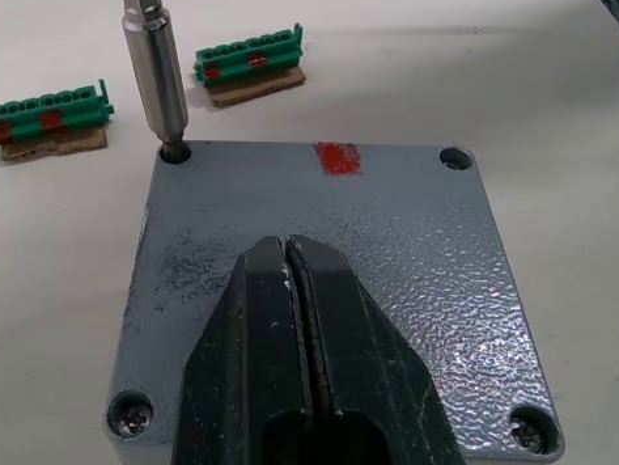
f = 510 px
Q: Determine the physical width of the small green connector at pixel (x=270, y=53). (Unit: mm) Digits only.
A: 15
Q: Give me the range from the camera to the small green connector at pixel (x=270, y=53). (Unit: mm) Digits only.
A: 217
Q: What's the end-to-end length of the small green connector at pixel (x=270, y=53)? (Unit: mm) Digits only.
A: 47
